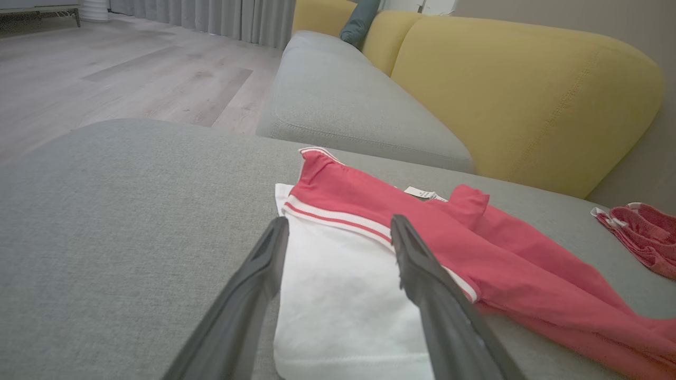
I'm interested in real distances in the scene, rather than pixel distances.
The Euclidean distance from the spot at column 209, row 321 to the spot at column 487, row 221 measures 0.273 meters.
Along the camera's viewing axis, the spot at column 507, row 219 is 0.269 meters out.
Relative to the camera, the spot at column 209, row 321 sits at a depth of 0.062 meters.
